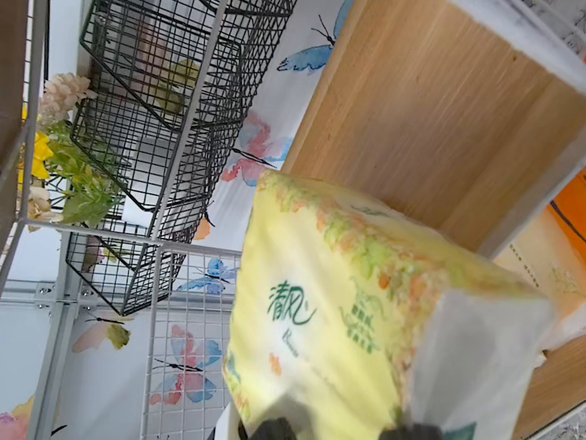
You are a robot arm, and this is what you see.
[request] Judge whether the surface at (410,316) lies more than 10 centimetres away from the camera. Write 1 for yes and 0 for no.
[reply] 0
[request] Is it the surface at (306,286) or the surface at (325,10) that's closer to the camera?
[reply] The surface at (306,286).
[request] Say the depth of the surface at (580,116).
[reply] About 10.2 centimetres.
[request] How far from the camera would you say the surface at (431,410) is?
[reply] About 8.5 centimetres.
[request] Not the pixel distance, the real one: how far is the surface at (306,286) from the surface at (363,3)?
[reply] About 18.5 centimetres.
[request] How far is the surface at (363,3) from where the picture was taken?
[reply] About 24.5 centimetres.
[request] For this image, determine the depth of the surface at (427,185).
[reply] About 16.2 centimetres.
